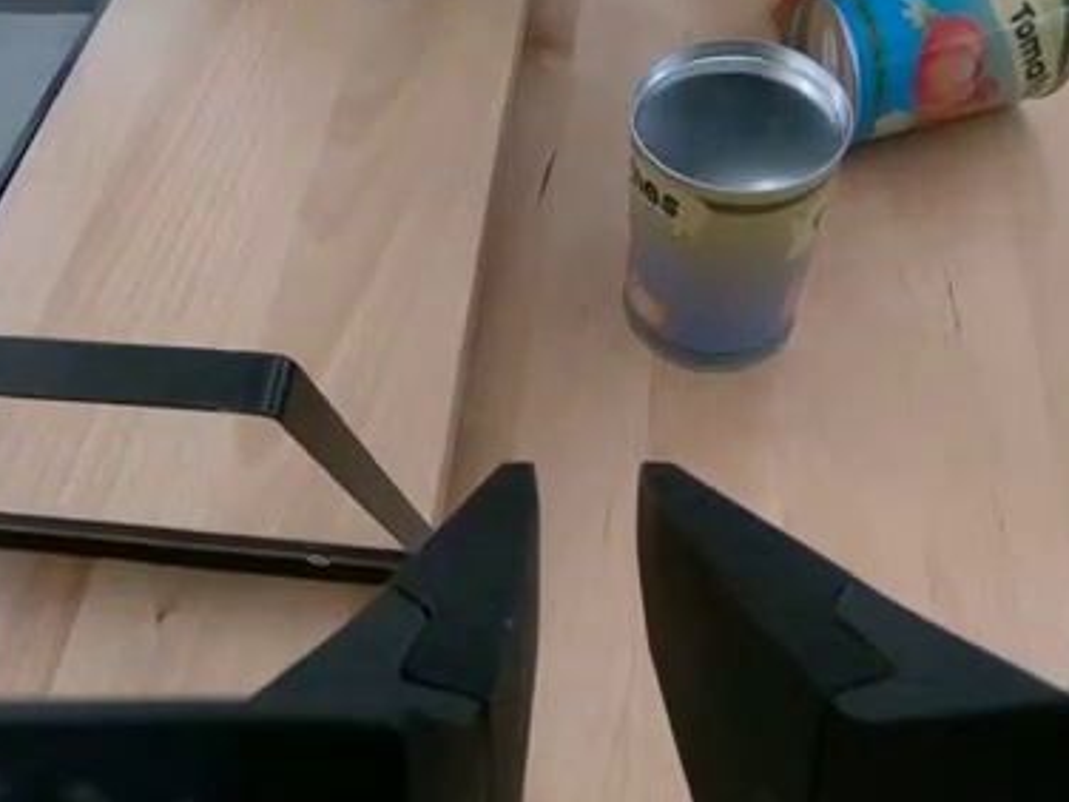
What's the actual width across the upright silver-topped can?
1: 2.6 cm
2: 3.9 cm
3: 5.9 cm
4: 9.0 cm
3

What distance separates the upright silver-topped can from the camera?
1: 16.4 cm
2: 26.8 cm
2

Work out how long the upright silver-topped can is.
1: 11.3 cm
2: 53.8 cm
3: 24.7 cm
1

